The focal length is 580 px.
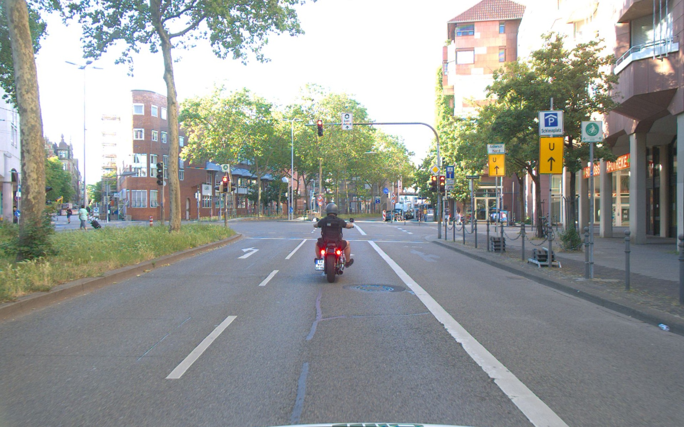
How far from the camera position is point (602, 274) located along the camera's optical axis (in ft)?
41.2

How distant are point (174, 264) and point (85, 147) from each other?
2589 centimetres

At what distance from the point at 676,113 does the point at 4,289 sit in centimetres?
1878

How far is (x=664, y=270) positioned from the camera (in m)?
13.0

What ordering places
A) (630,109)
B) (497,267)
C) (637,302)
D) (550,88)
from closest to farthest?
(637,302) < (497,267) < (550,88) < (630,109)

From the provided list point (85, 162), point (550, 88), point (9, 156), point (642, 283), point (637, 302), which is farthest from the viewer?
point (9, 156)

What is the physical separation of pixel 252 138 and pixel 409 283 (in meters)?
62.8

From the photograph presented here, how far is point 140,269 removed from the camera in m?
13.3

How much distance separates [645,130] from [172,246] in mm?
18047

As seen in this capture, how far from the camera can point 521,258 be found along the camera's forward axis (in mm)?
16272

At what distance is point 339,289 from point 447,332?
3.85 metres

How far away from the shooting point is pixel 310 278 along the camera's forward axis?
12757 mm

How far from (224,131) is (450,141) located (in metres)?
27.6

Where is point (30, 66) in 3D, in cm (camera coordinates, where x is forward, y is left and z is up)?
(1212, 669, 289)

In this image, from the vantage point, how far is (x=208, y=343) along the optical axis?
6441 millimetres

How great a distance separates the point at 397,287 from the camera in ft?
37.3

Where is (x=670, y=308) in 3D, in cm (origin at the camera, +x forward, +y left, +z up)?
(844, -473, -138)

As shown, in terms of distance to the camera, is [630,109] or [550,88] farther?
[630,109]

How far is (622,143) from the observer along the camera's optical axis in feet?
89.2

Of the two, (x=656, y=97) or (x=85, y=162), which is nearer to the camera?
(x=656, y=97)

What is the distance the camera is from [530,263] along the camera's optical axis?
1506 centimetres

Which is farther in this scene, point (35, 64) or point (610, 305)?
point (35, 64)

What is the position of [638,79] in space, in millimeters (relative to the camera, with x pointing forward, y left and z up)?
(19068, -9629, 4117)
